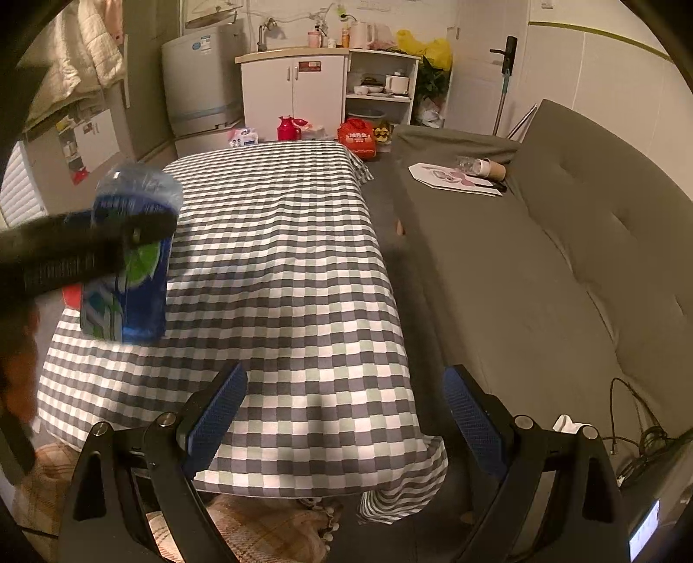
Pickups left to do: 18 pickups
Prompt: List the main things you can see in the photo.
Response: I can see a table with a checked cloth, a grey sofa, a blue-labelled bottle, a washing machine, a white cabinet, a door, some bags and some hanging clothes.

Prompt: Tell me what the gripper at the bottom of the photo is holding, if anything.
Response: The gripper at the bottom is open and holding nothing.

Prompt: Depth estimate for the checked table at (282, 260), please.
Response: Roughly 25.0 cm

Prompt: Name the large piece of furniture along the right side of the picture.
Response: It is a grey sofa.

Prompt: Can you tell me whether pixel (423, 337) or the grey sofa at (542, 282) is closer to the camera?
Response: The grey sofa at (542, 282)

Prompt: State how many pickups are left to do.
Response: There are 18 pickups left to do.

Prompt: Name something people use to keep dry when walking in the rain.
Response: An umbrella.

